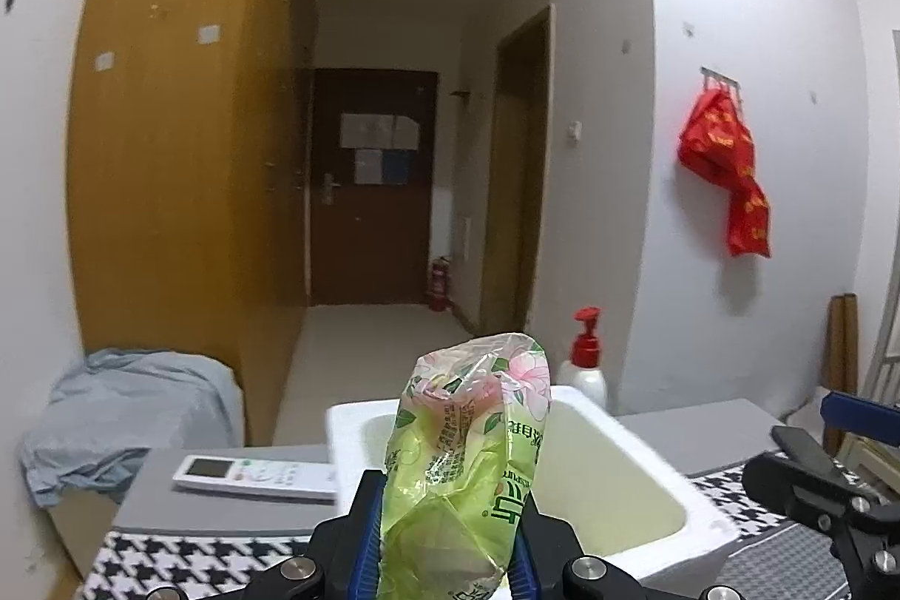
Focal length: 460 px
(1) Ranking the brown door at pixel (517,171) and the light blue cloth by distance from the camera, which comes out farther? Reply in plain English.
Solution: Farther: the brown door
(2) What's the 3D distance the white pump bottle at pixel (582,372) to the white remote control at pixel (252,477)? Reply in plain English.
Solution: It comes to 34.1 cm.
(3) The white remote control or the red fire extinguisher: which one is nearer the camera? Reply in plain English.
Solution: The nearer one is the white remote control.
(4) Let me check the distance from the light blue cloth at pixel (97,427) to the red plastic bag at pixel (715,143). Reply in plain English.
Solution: Approximately 194.0 cm.
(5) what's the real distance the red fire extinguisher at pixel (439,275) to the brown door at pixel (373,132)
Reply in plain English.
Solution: The distance is about 135.5 cm.
